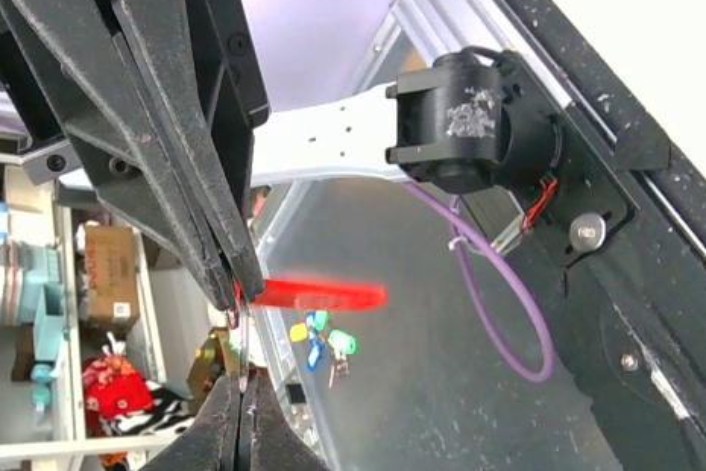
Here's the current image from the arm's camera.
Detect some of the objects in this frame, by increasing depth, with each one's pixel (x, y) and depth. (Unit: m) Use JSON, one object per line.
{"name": "red cloth", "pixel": [113, 389], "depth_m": 2.014}
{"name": "black and white cloth", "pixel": [169, 410], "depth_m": 2.069}
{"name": "cardboard box", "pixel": [110, 256], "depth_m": 2.392}

